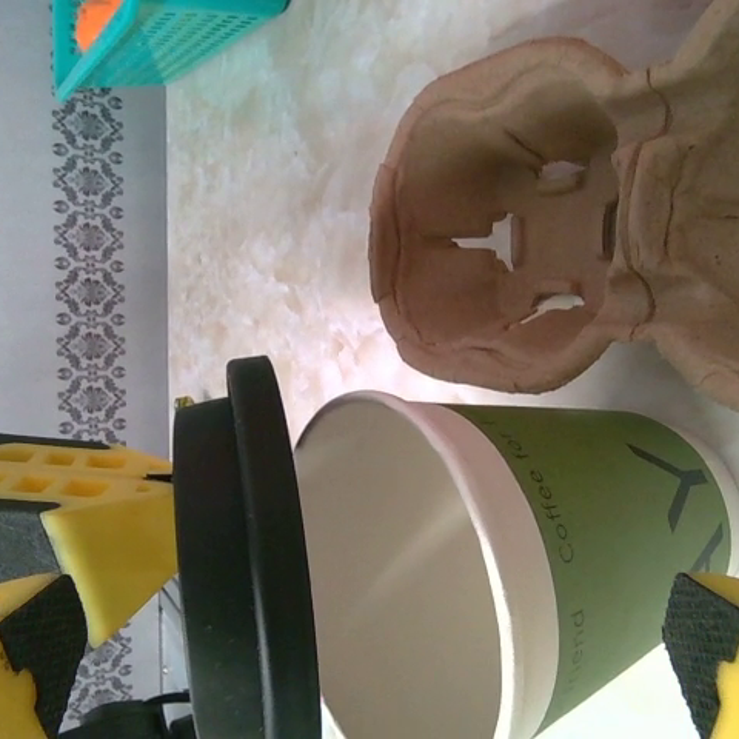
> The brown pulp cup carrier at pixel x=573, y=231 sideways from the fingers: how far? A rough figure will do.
About 7cm to the right.
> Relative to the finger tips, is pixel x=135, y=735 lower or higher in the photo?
In the photo, pixel x=135, y=735 appears lower than the finger tips.
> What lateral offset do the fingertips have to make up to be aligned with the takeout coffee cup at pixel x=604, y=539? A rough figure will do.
From here, 5cm to the right.
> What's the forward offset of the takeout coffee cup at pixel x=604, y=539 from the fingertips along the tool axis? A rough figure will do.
Something like 3cm.
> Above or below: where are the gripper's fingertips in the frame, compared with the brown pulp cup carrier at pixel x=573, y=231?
In the frame, the gripper's fingertips are below the brown pulp cup carrier at pixel x=573, y=231.
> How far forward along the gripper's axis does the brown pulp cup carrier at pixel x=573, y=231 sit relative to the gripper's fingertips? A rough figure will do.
14cm from the fingertips.
